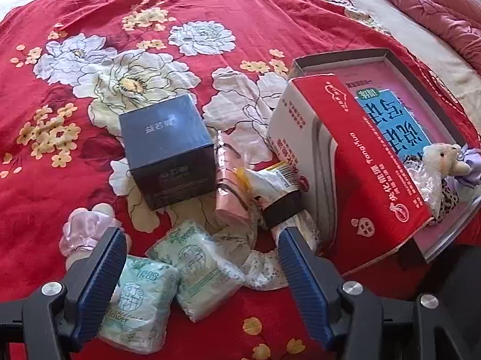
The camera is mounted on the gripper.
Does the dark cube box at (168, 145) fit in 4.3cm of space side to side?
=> Nope.
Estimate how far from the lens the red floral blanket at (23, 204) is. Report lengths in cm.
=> Approx. 25.9cm.
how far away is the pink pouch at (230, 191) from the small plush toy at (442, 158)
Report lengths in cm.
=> Approx. 27.3cm.
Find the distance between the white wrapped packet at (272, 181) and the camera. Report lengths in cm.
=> Approx. 24.7cm.
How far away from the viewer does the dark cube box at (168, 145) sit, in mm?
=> Approx. 239mm.
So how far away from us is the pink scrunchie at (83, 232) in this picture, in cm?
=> Approx. 22.5cm.
